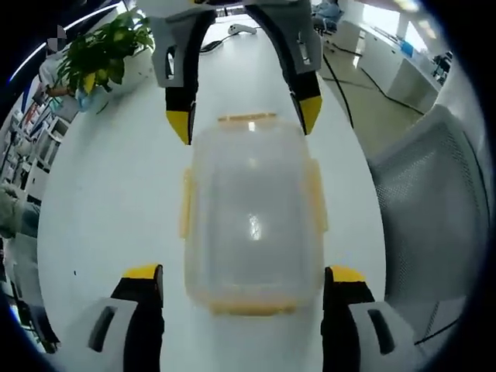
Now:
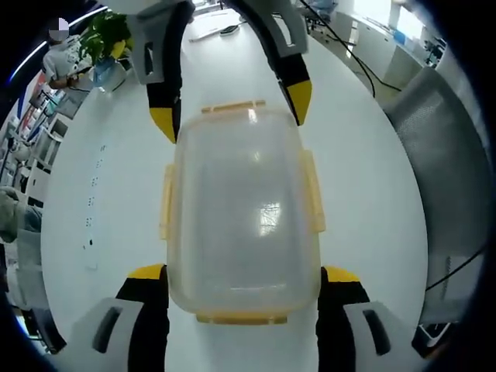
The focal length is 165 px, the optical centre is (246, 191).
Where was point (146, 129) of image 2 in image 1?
[108, 181]
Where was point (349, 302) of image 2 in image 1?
on the gripper
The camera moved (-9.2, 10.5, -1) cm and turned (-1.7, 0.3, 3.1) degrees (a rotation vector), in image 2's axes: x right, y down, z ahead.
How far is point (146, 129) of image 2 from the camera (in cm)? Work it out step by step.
Same point in image 1: (108, 181)
Lens distortion: too large to triangulate
Depth by eye: about 25.1 cm
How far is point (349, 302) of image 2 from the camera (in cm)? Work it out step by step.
Same point in image 1: it moves with the camera, so can't triangulate
Depth by eye: about 5.4 cm
